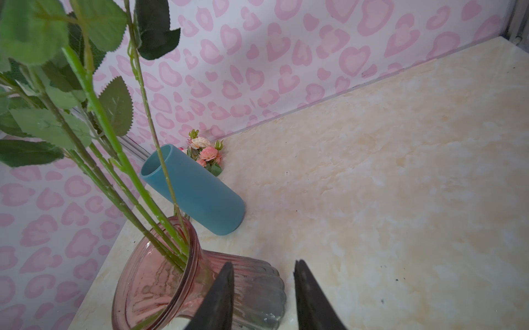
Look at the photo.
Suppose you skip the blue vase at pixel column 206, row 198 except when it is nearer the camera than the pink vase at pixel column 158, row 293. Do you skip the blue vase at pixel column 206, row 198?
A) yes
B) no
A) yes
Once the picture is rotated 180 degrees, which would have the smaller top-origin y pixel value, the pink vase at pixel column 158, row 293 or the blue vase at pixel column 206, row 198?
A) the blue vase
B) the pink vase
B) the pink vase
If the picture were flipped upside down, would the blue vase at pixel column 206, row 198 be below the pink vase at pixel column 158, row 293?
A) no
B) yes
B) yes
